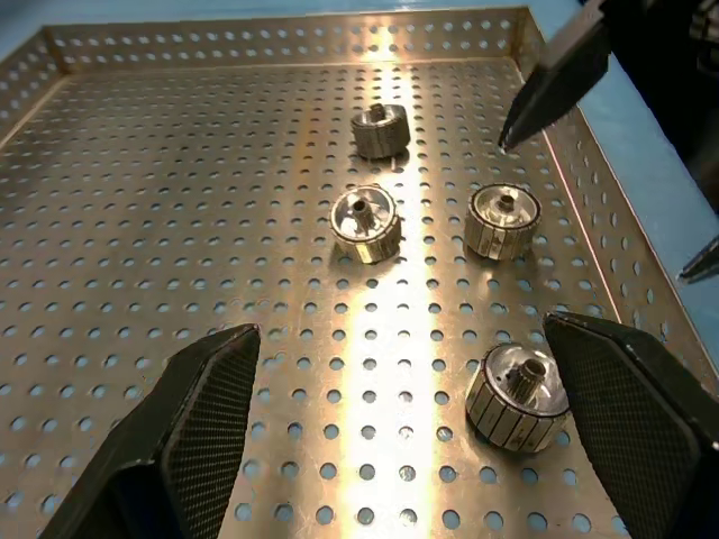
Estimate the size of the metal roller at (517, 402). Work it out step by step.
Actual size ≈ 3.7 cm
Endpoints: (496, 445), (542, 353)
Apparent size = √((542 − 496)² + (445 − 353)²) = 103 px
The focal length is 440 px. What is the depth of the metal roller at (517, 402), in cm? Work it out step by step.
Depth = focal length × actual size / apparent size = 440 × 3.7 / 103 = 15.8 cm
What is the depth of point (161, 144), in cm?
28.3
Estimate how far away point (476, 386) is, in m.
0.16
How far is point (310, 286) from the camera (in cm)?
21.2
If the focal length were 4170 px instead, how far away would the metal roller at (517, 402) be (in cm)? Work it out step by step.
Depth = focal length × actual size / apparent size = 4170 × 3.7 / 103 = 149.8 cm
